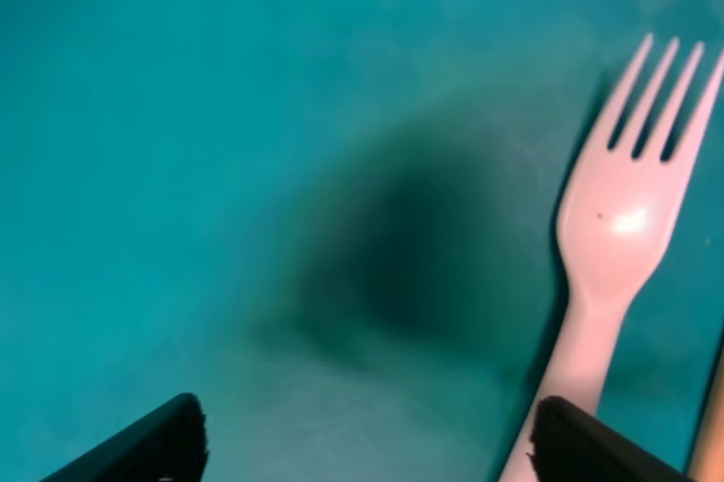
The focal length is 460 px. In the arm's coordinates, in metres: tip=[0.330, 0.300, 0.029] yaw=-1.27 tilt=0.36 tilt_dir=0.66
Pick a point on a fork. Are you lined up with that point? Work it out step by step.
Fork: at (621, 199)
Where the gripper would land: (383, 371)
Gap right in the picture ≈ 0.056 m
Gap up in the picture ≈ 0.045 m
Picture right, in the arm's axes = (cos(yaw), sin(yaw)) = (cos(-1.27), sin(-1.27)) = (0.296, -0.955)
Picture up, in the arm's axes = (-sin(yaw), cos(yaw)) = (0.955, 0.296)
Move = gap right * picture right + gap up * picture up = 0.056 * (0.296, -0.955) + 0.045 * (0.955, 0.296) = (0.060, -0.040) m
Target = tip + move = (0.330, 0.300) + (0.060, -0.040) = (0.390, 0.260) m
Length of the move = sqrt(0.060^2 + (-0.040)^2) = 0.072 m
Lined up (within 0.02 m)? 0.072 >= 0.02, so no
